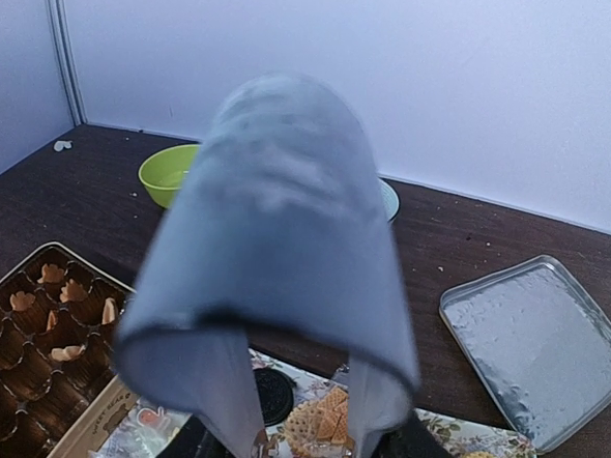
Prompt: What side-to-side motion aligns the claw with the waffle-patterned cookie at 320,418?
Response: right 0.014 meters

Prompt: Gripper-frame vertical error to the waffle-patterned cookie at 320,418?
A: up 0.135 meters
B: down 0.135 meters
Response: B

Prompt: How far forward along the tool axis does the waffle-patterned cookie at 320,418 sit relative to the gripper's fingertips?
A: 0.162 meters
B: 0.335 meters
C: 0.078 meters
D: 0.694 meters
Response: C

